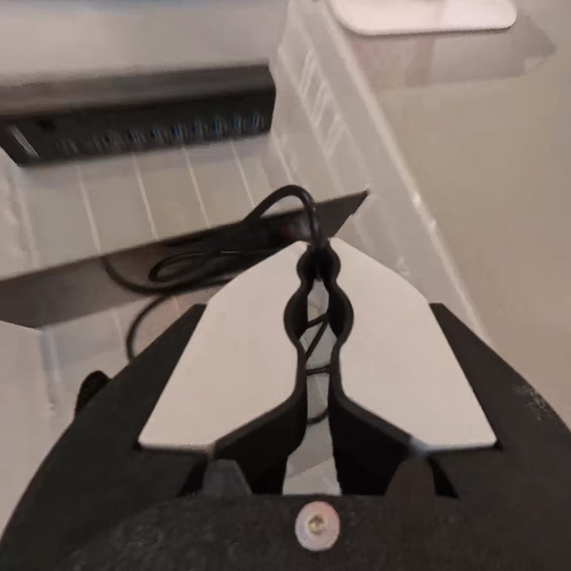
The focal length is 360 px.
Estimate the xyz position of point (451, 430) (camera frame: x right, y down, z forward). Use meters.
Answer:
(0.030, 0.026, 0.063)

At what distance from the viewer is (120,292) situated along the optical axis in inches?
8.48

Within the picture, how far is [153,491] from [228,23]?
0.811 feet

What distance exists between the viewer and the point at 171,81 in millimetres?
227

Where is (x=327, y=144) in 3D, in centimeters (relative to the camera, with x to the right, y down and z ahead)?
(2.8, -9.0, 22.4)

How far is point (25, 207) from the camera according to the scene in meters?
0.245

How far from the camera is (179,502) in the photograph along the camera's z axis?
0.179 ft

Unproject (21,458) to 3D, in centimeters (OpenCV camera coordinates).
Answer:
(-12.1, 7.9, 18.8)

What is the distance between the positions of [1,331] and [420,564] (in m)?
0.215

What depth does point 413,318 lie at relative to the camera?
3.45 inches

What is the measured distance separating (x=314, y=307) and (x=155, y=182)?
14.0cm

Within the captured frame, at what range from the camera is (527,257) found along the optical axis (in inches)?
11.39

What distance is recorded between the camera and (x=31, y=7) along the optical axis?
0.187 metres

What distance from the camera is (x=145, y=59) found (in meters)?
0.223

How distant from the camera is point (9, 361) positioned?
19.7cm
